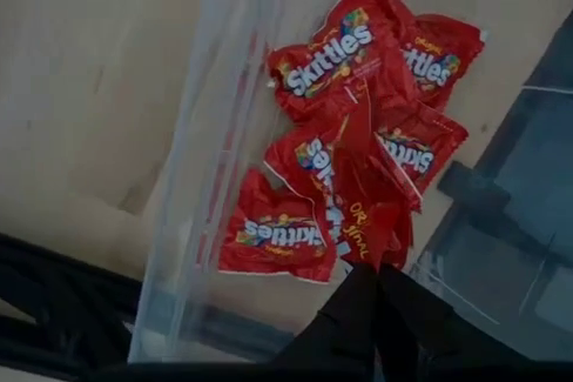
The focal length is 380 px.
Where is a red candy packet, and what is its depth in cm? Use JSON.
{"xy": [350, 53], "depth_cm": 21.7}
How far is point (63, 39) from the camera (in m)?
0.21
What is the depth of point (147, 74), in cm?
22.1
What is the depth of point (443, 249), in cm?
30.6
